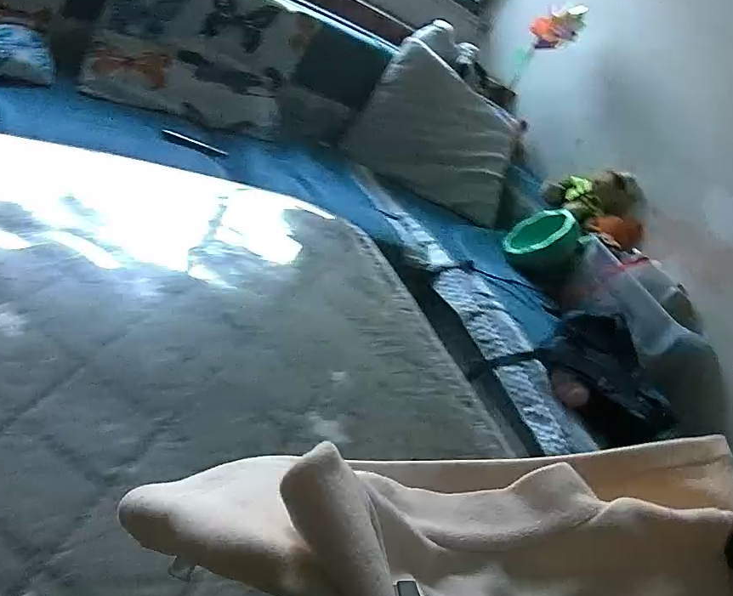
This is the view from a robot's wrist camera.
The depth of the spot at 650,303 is 1.67 m.
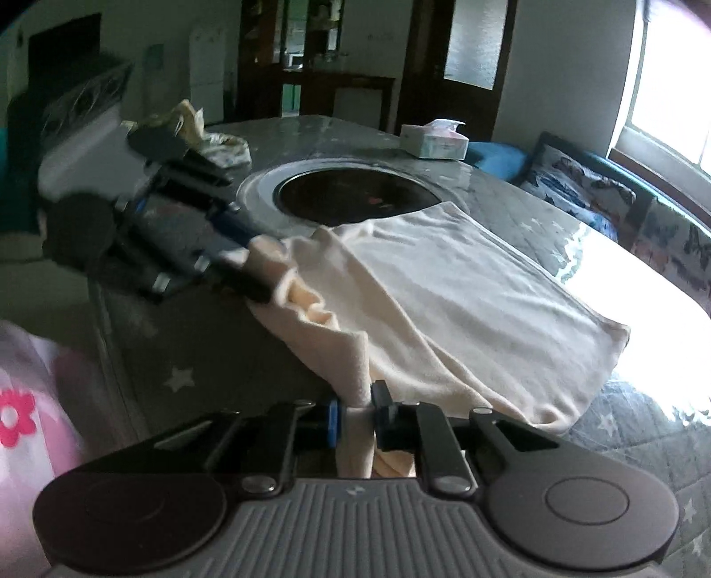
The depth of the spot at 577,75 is 1.22 m.
